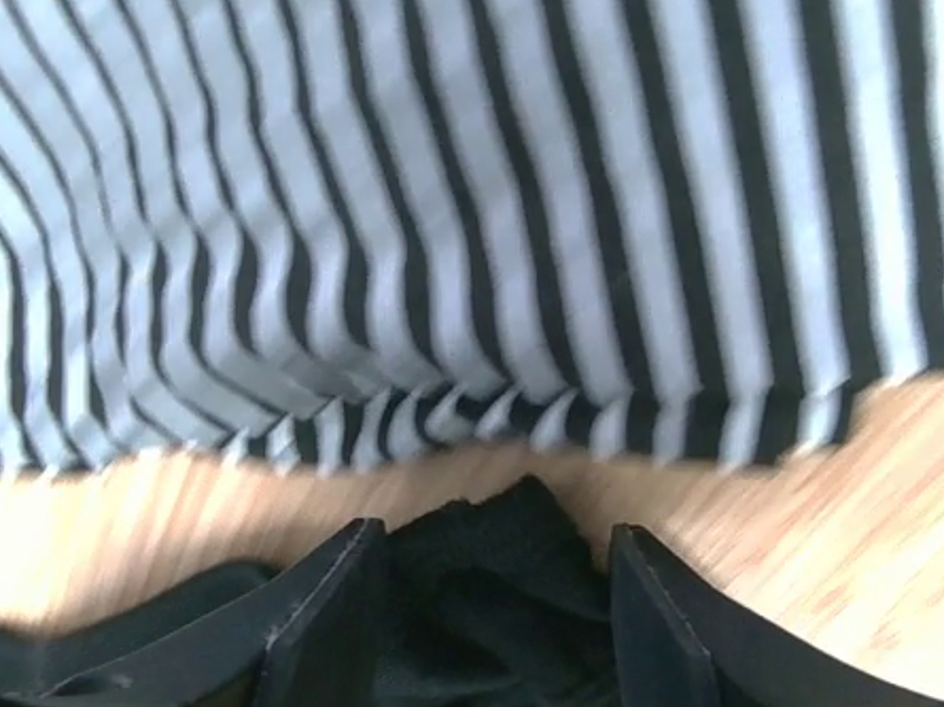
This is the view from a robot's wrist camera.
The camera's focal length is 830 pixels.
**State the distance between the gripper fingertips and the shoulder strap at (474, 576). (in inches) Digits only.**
0.6

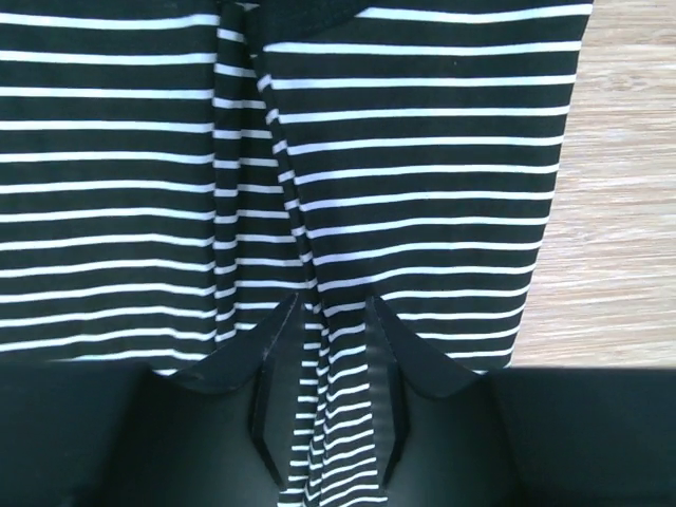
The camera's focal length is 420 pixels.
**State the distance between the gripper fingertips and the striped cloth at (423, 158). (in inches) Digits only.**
2.4

